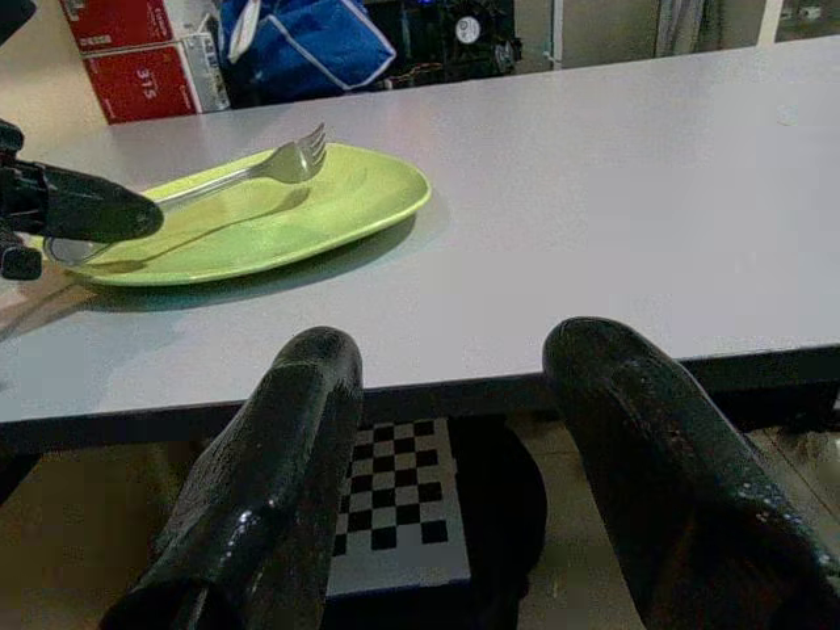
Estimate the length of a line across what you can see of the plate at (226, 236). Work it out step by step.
Actual size: about 18.5 cm
Edge pixels: (104, 284), (410, 165)
Apparent size = sqrt((410 - 104)^2 + (284 - 165)^2) = 328 px
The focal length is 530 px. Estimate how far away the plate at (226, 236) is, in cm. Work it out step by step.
Distance from the camera = focal length * actual size / apparent size = 530 * 18.5 / 328 = 29.9 cm
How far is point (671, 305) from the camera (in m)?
0.199
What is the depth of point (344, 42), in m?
0.844
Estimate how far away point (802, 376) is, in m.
0.173
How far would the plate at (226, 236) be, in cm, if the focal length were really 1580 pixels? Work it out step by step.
Distance from the camera = focal length * actual size / apparent size = 1580 * 18.5 / 328 = 89.1 cm
